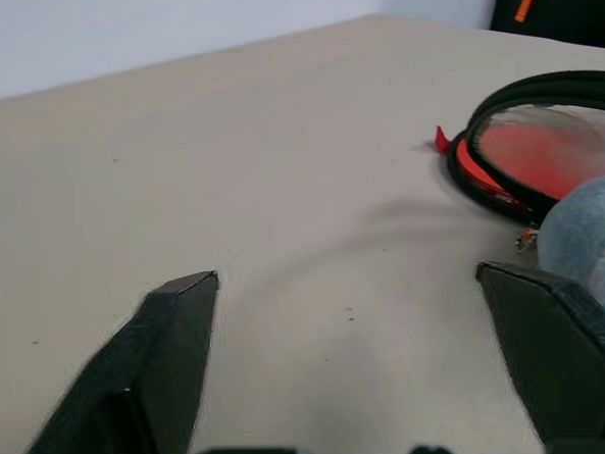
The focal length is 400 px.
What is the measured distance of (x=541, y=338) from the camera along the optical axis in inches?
2.97

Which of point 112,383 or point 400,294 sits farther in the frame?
point 400,294

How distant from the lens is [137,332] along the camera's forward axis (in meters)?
0.07

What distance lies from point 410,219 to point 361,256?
0.05 m

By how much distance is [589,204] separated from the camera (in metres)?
0.17

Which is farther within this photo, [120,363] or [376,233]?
[376,233]

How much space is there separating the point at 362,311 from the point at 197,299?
0.12 meters

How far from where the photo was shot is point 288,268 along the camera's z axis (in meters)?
0.22

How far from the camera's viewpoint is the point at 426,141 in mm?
349

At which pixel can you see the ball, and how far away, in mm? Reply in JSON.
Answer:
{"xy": [596, 233], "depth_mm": 161}

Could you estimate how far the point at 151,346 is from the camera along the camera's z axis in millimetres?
65

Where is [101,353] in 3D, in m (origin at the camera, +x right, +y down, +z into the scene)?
(-0.032, 0.020, 0.064)

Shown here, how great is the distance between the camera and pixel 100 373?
0.06 meters

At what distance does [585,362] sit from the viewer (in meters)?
0.06

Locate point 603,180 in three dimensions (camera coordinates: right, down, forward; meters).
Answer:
(0.137, -0.021, 0.179)

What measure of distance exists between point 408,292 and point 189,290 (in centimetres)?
14.9

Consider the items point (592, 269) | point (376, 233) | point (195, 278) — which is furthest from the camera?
point (376, 233)

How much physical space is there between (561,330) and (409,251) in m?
0.17
